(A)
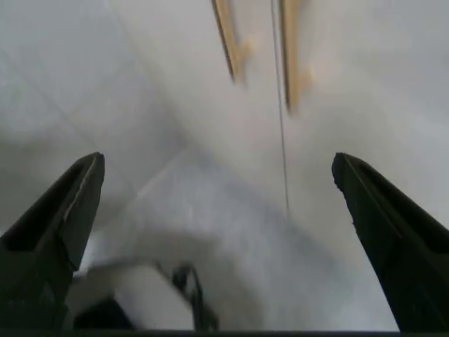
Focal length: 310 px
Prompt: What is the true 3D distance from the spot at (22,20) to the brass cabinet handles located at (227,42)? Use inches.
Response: They're about 15.7 inches apart.

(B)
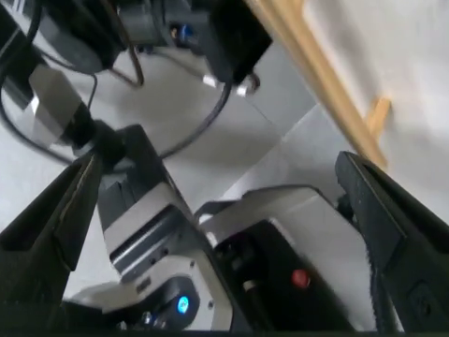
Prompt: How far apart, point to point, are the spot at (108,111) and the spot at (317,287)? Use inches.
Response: Close to 23.2 inches.

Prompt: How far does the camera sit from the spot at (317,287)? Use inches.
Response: 23.8 inches from the camera.

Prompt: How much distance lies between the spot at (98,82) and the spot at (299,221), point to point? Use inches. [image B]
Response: They're about 20.9 inches apart.

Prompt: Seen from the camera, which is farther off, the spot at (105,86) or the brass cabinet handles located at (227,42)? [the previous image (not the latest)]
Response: My answer is the spot at (105,86).

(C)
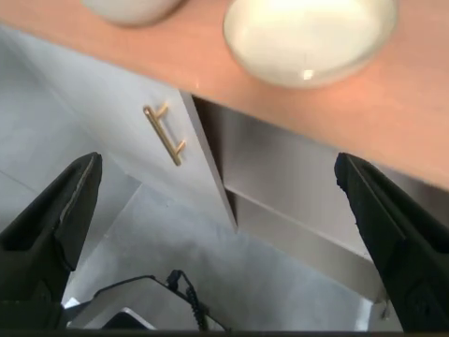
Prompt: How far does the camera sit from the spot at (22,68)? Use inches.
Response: 22.3 inches or so.

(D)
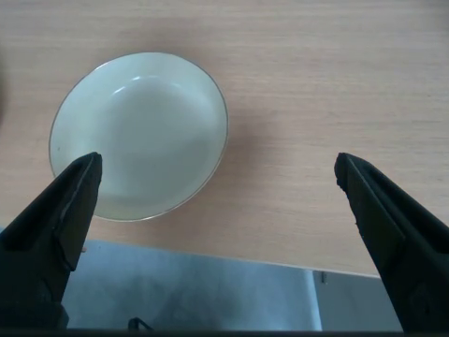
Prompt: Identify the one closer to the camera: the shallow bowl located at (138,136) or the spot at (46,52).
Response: The shallow bowl located at (138,136) is closest.

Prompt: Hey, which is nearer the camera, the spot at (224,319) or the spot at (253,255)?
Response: The spot at (253,255) is closer to the camera.

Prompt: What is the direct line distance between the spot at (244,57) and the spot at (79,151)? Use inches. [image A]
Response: Around 21.4 inches.

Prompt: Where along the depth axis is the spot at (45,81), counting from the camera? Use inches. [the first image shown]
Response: It's 22.4 inches away.

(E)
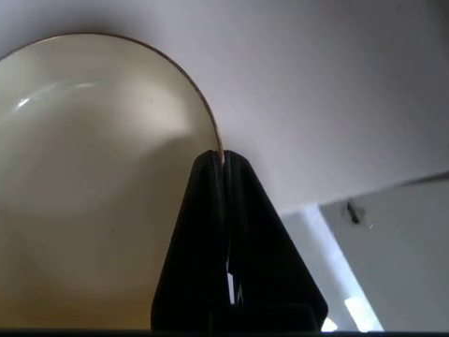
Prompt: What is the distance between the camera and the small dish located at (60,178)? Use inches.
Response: Roughly 5.7 inches.

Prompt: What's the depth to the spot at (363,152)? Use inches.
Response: Maybe 5.6 inches.

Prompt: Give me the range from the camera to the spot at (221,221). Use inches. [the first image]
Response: It's 33.2 inches away.

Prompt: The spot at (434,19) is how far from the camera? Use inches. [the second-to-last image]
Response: It's 10.4 inches away.

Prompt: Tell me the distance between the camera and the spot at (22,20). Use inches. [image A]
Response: Somewhere near 19.1 inches.

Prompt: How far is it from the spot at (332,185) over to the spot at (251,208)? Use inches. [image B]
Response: I'd say 8.4 inches.

